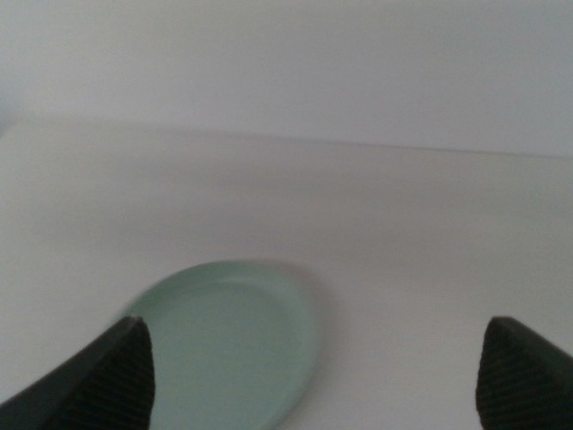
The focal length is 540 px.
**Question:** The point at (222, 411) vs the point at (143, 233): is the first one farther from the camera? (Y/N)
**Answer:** N

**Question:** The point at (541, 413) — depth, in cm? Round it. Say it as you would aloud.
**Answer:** nine centimetres

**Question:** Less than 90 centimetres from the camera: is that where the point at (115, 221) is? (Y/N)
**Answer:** Y

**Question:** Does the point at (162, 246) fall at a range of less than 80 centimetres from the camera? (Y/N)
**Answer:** Y

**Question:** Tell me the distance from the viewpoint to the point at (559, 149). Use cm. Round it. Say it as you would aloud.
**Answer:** fifty-eight centimetres

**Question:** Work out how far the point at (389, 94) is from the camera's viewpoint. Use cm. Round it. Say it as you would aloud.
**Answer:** fifty-nine centimetres

